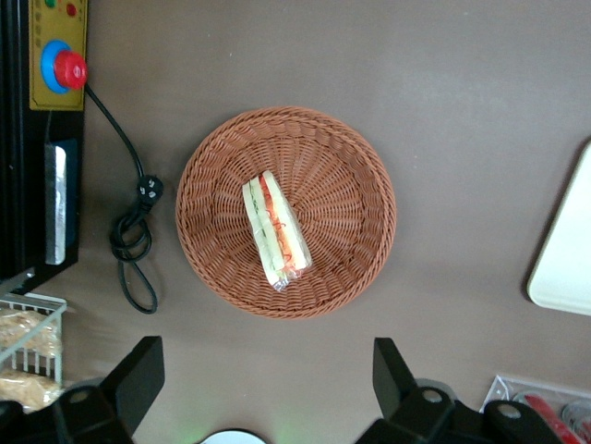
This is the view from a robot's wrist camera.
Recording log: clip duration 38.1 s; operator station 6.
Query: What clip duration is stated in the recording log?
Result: The stated clip duration is 38.1 s.
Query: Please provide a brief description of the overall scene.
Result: A wrapped sandwich rests in a round woven basket on a plain grey-brown surface, with dark gripper parts visible along the lower edge. To the left are a black machine with a red button, a coiled black cable and a white wire rack holding wrapped food. A white object with rounded corners is partly visible on the right.
Query: How far does the basket at 351,185 sit from the tray at 563,268, in cm?
Result: 35.1
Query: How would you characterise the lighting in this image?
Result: Fairly even, with soft shadows
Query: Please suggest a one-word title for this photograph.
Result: Lunch
